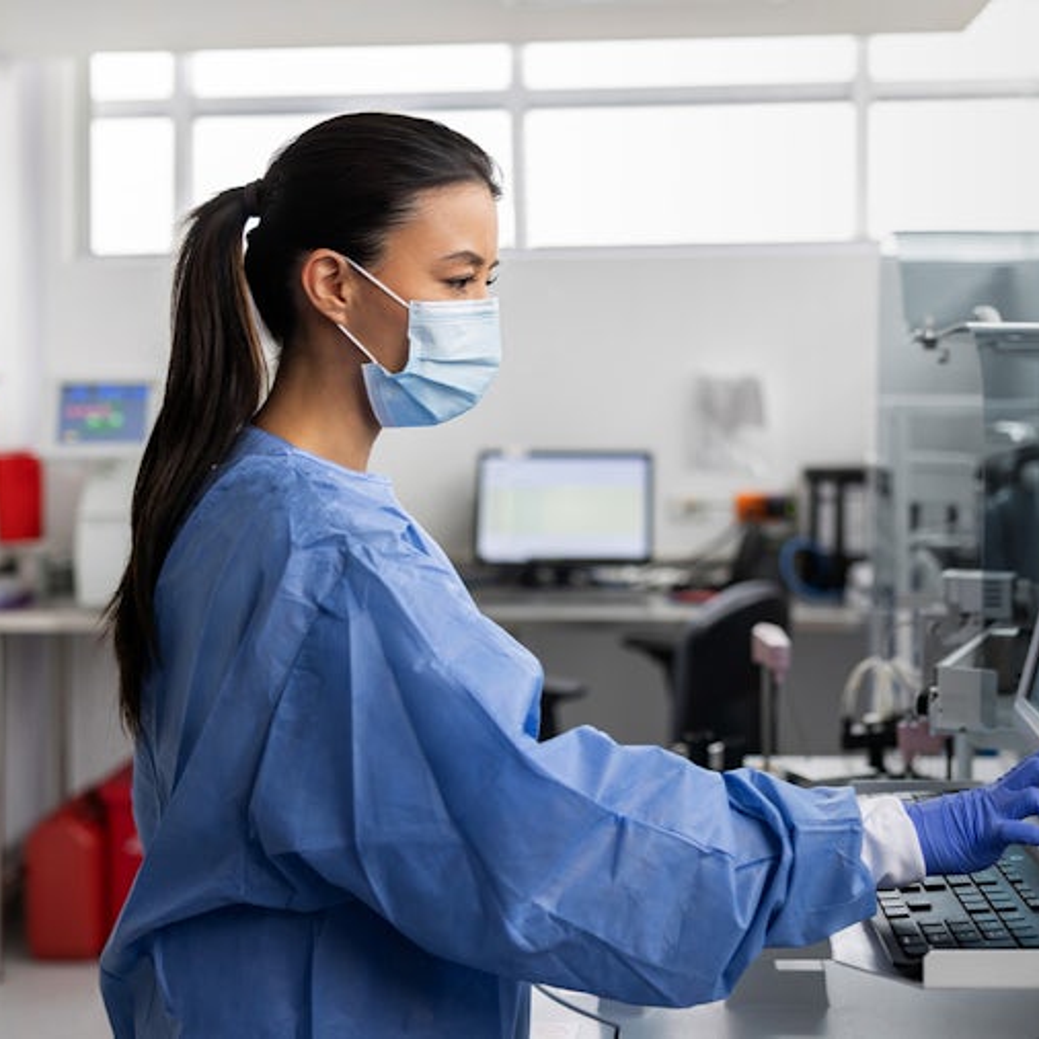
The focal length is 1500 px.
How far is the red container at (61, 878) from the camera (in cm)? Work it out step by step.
Edge pixels: (69, 800), (74, 962)
True span ≈ 39.3 cm
Apparent span = √((74 - 69)² + (962 - 800)²) = 162 px
Depth = focal length · true span / apparent span = 1500 · 39.3 / 162 = 363.9 cm
